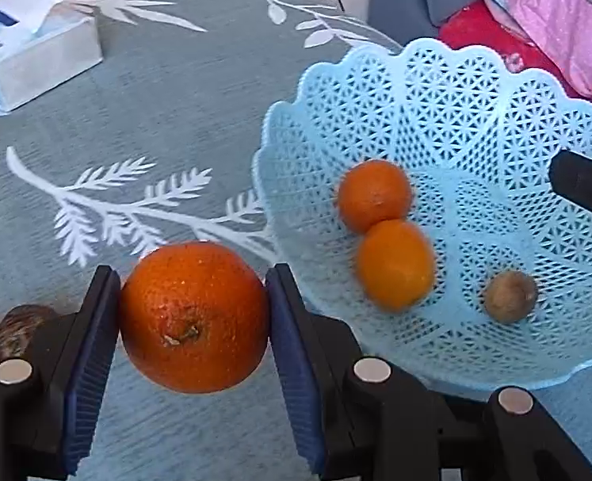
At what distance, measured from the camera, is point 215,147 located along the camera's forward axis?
0.294 m

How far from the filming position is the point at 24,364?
0.246ft

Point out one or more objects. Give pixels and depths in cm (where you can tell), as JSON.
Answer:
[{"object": "dark brown fruit", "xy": [24, 329]}, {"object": "tissue box", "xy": [20, 50], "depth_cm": 26.9}, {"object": "light blue lattice basket", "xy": [436, 58], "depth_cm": 28.4}, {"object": "small brown fruit", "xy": [509, 297], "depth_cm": 21.7}]

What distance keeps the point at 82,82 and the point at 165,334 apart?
27.9 cm

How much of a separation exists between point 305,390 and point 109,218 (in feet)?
0.635

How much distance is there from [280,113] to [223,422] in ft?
0.492

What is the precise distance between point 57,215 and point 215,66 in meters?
0.173

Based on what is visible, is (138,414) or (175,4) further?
(175,4)

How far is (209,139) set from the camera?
29.8 centimetres

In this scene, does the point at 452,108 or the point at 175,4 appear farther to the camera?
the point at 175,4

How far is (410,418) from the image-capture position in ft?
0.249

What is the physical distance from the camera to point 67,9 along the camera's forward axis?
0.994 ft

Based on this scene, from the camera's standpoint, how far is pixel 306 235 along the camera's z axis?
232 mm

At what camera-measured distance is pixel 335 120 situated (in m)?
0.275

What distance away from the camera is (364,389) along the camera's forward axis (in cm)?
8.2

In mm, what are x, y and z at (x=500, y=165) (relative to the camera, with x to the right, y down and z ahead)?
(131, -42, 288)

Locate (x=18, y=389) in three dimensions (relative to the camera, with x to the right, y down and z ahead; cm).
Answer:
(-4.4, 2.7, 7.0)
